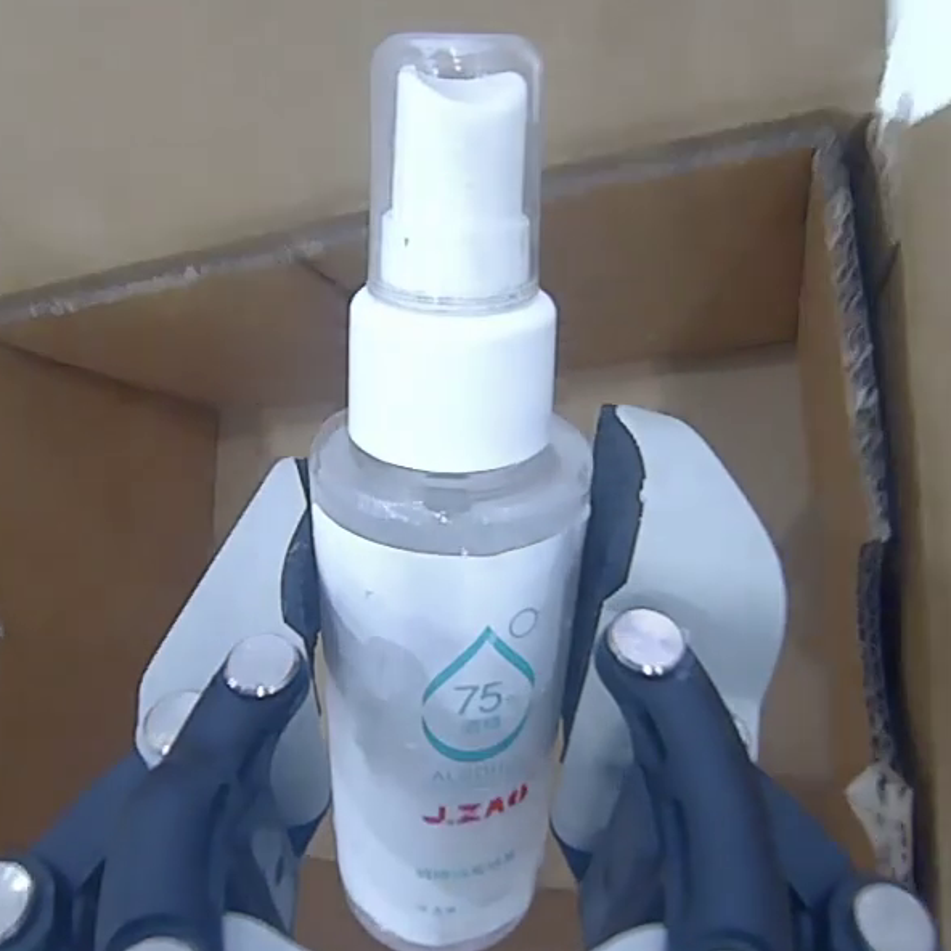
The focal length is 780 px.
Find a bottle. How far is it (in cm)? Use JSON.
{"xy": [450, 487], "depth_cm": 10.4}
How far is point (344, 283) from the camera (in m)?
0.251
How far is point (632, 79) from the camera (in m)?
0.173
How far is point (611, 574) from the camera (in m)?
0.106
